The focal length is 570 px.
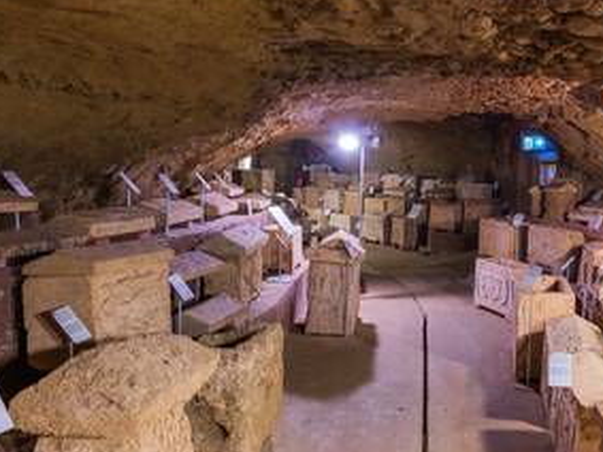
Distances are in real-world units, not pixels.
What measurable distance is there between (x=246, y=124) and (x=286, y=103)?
546 millimetres

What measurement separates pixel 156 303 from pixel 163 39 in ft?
6.02

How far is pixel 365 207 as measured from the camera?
13.4 m

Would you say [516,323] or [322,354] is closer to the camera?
[516,323]

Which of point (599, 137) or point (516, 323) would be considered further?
point (599, 137)

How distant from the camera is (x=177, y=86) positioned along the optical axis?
5.24 metres

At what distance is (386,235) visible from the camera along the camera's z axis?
13.2 meters

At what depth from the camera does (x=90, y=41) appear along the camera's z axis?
14.2 feet

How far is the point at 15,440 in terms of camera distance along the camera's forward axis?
3.51 metres

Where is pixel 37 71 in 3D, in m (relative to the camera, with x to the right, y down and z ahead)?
(-1.62, -1.04, 4.49)

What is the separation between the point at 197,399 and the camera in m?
4.06

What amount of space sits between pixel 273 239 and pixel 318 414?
327 centimetres

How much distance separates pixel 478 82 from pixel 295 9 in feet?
10.6

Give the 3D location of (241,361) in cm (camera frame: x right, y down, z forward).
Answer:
(-30, 86, 398)

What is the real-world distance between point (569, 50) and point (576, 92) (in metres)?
1.77

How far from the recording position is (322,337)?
706 centimetres

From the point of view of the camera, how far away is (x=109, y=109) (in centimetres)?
520

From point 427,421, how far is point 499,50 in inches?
127

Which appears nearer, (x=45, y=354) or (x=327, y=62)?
(x=45, y=354)

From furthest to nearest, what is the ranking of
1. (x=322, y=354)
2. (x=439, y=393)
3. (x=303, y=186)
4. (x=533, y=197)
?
(x=303, y=186), (x=533, y=197), (x=322, y=354), (x=439, y=393)

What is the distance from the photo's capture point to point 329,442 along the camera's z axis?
4.46m

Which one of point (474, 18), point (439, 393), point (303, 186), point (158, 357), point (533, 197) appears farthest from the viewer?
point (303, 186)

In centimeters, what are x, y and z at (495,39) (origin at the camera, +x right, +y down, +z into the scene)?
(160, -154, 443)
